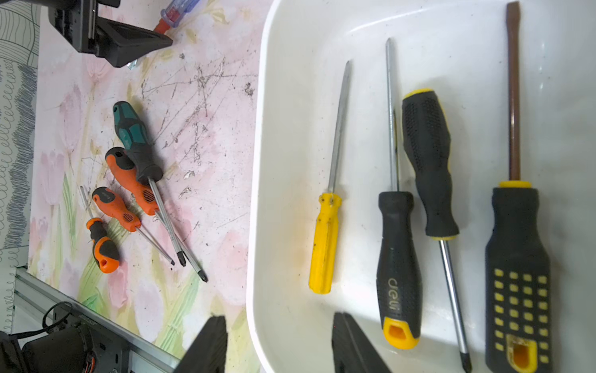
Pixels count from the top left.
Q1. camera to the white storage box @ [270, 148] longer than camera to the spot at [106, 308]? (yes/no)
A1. no

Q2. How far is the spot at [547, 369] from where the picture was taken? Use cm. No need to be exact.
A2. 14

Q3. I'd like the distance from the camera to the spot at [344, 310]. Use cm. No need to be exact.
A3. 21

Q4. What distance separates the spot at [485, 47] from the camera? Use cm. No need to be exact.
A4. 17

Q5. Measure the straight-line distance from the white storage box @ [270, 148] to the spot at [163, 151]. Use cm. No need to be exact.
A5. 20

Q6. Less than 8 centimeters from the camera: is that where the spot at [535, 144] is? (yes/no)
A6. no

